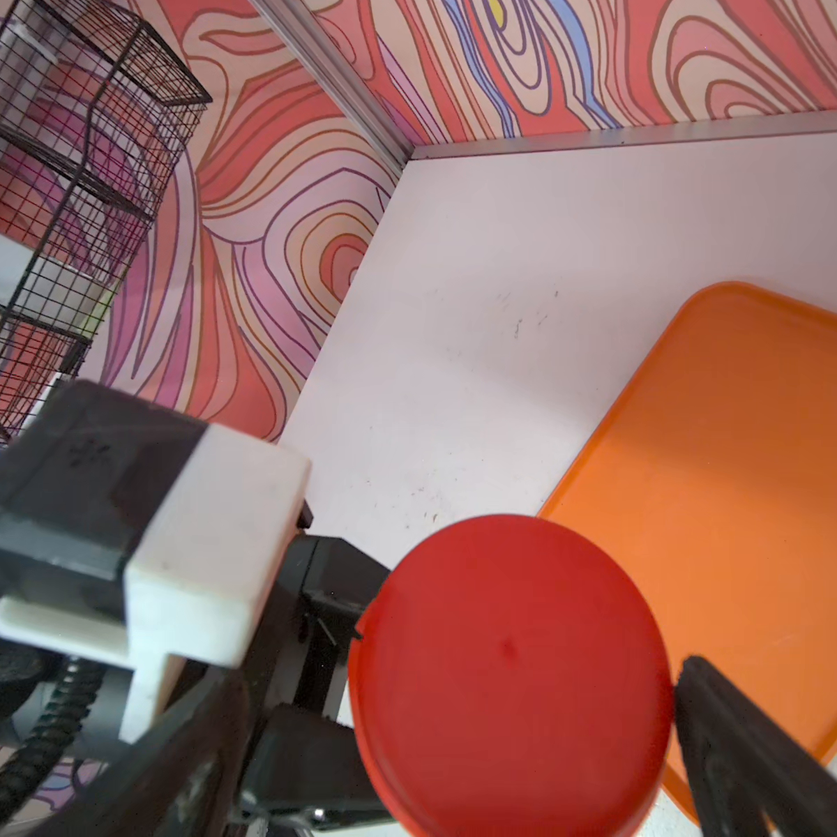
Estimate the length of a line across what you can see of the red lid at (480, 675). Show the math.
Physical size ~ 6.3 cm
Opposite edges: (349, 677), (669, 673)
Size in pixels = sqrt((669 - 349)**2 + (677 - 673)**2) = 320 px
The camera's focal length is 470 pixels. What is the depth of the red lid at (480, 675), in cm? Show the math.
Distance from the camera = focal length * physical size / size in pixels = 470 * 6.3 / 320 = 9.3 cm
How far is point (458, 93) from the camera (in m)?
0.602
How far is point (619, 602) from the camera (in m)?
0.098
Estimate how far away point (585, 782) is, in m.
0.082
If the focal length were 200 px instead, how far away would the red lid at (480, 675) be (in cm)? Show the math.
Distance from the camera = focal length * physical size / size in pixels = 200 * 6.3 / 320 = 3.9 cm
